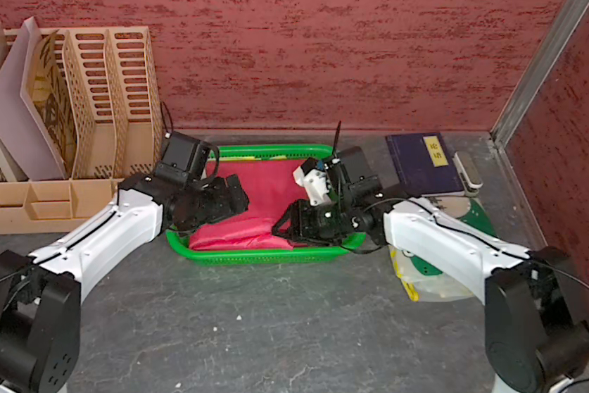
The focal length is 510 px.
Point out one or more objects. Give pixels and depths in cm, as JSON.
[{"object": "lilac folder", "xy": [27, 149], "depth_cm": 98.8}, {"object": "brown patterned book", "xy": [49, 90], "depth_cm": 102.7}]
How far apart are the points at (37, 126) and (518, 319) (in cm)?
79.8
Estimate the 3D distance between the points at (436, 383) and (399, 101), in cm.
63.1
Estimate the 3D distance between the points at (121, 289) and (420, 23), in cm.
79.9
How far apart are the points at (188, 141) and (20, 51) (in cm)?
43.9
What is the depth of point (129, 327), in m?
0.925
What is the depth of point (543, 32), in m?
1.053
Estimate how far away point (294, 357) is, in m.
0.890
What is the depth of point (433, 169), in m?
1.168
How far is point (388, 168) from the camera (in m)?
1.167
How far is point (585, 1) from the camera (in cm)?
97.4
